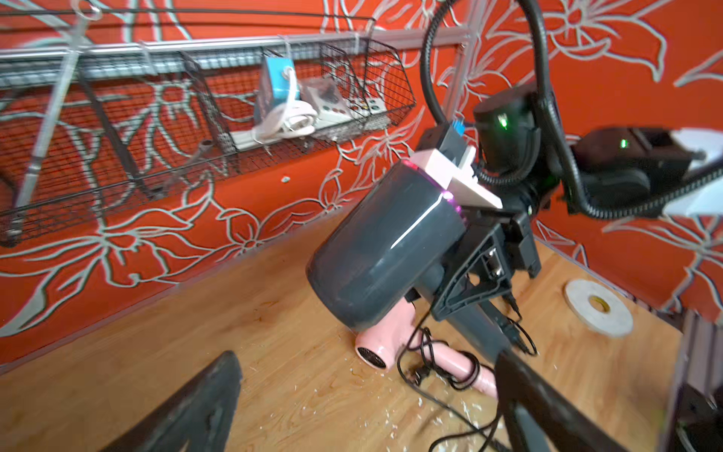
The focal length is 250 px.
Prompt: Between the spot at pixel <631, 411> and the spot at pixel <465, 78>, how much farther out is the latter, in inches? Format: JSON
Response: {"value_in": 14.0}

Prompt: Between the spot at pixel <652, 344> and the spot at pixel <389, 151>, how much farther out is the latter, in inches? Format: JSON
Response: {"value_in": 10.6}

Prompt: Between the spot at pixel <289, 31> and the spot at pixel <658, 339>, how much farther out is the latter, in inches? Format: JSON
Response: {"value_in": 3.4}

Prompt: How much is the distance from the spot at pixel <289, 31> to the spot at pixel <192, 211>, in inches? Format: JSON
Response: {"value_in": 13.7}

Prompt: Camera-to-spot at pixel <192, 211> range, in inches? Format: JSON
Response: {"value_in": 18.5}

Prompt: I'm wondering how far the spot at pixel <389, 151> is from the spot at pixel <652, 344>. (Unit: inches) Format: JSON
Response: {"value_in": 28.3}

